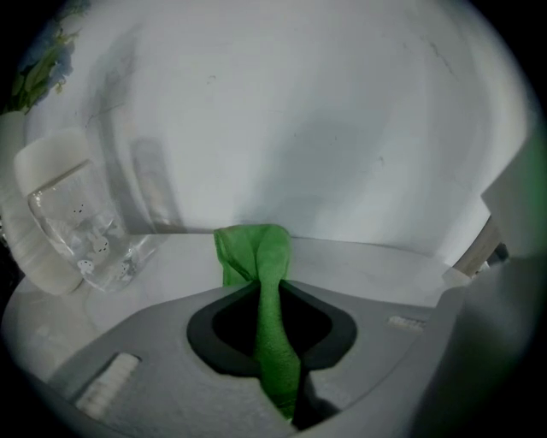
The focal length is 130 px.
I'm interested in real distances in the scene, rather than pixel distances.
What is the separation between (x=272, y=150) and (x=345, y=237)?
0.154m

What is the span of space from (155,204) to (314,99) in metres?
0.234

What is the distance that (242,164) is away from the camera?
123 mm

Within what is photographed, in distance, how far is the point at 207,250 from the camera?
5.43 inches

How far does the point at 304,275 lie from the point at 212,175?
14.6cm

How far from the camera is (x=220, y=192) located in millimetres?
141

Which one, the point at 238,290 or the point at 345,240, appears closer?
the point at 238,290

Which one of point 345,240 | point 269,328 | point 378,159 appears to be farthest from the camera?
point 345,240

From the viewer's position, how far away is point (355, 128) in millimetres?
96

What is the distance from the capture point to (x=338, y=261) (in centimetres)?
14.6

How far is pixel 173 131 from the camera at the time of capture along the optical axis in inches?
3.97

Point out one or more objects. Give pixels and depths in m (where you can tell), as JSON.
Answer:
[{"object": "glass", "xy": [86, 235]}, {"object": "white oval tabletop", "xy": [367, 265], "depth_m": 0.142}, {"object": "green cloth", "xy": [267, 324], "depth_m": 0.086}]

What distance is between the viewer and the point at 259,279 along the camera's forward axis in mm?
103

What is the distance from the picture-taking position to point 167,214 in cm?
16.1

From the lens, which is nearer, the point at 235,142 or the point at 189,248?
the point at 235,142

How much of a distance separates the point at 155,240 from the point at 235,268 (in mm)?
119

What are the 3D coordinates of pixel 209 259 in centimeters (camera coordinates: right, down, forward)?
(-6.6, 4.6, 12.9)

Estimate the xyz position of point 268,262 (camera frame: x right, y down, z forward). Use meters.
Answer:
(-0.002, 0.040, 0.110)
